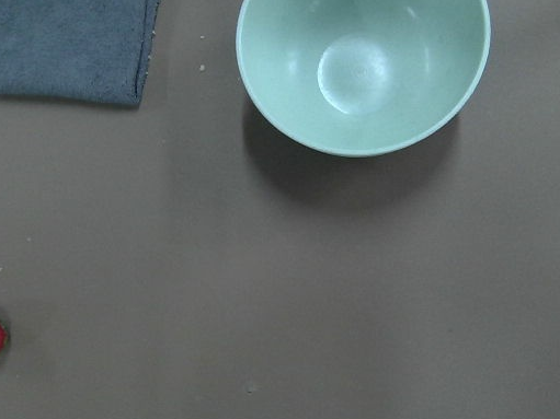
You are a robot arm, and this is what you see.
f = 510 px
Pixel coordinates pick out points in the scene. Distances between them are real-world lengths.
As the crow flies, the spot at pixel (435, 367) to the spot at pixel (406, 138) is 5.4 in.
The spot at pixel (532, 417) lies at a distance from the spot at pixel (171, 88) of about 11.9 in.
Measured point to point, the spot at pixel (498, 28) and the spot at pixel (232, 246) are 8.5 in apart.
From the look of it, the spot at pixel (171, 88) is 13.6 in from the camera.
